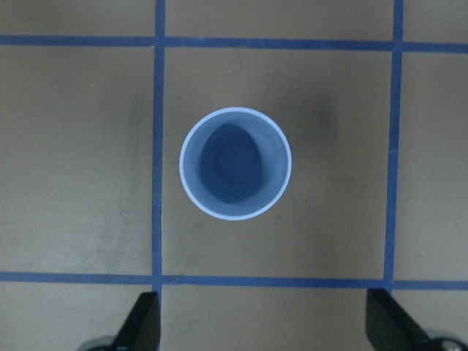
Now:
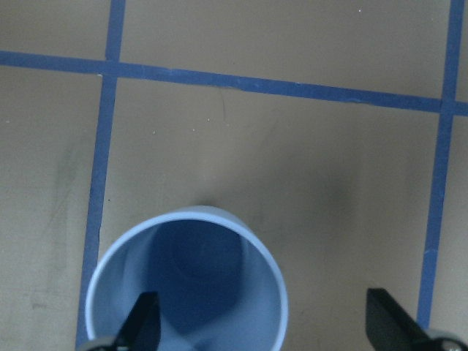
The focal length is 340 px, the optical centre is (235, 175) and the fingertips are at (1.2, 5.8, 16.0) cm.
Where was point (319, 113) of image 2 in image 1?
[306, 59]
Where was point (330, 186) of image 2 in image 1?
[318, 110]
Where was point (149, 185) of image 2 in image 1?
[193, 121]
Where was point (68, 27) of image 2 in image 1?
[127, 14]
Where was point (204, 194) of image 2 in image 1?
[231, 124]
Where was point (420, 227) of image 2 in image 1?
[384, 134]
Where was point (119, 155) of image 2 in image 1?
[170, 102]
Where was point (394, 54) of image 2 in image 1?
[357, 11]
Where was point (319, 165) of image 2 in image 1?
[309, 97]
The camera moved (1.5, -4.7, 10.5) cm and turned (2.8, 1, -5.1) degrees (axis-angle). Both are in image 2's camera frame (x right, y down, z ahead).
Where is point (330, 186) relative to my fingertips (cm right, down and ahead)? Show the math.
In image 1: (318, 110)
Lens distortion: small
Without the rotation = (318, 110) rotated by (-2.8, -1, 5.1) degrees = (316, 135)
Disparity in y = 135 - 186 = -51 px
Pixels from centre = 135 - 175 = -40 px
Depth = (focal length × move down - pixels from centre × move ahead) / disparity = (340 × (-4.7) - (-40) × 10.5) / (-51) = (-1598 - (-420)) / (-51) = -1178 / (-51) = 23.1 cm
Right of the camera = (x - centre x) × depth / focal length = (330 - 235) × 23.1 / 340 = 6.5 cm
Down from the camera = (y - centre y) × depth / focal length = (186 - 175) × 23.1 / 340 = 0.7 cm
From the fingertips = (right, down, depth) - fingertips = (6.5, 0.7, 23.1) - (1.2, 5.8, 16.0) = (5.3, -5.1, 7.1) cm
If I closed now, would that point be between the fingertips? no
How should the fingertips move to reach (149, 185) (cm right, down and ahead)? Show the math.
In image 1: (193, 121)
Lens distortion: small
Without the rotation = (193, 121) rotated by (-2.8, -1, 5.1) degrees = (191, 134)
Disparity in y = 134 - 185 = -51 px
Pixels from centre = 134 - 175 = -41 px
Depth = (focal length × move down - pixels from centre × move ahead) / disparity = (340 × (-4.7) - (-41) × 10.5) / (-51) = (-1598 - (-430.5)) / (-51) = -1167.5 / (-51) = 22.9 cm
Right of the camera = (x - centre x) × depth / focal length = (149 - 235) × 22.9 / 340 = -5.8 cm
Down from the camera = (y - centre y) × depth / focal length = (185 - 175) × 22.9 / 340 = 0.7 cm
From the fingertips = (right, down, depth) - fingertips = (-5.8, 0.7, 22.9) - (1.2, 5.8, 16.0) = (-7.0, -5.1, 6.9) cm
If I closed now, would that point be between the fingertips? no
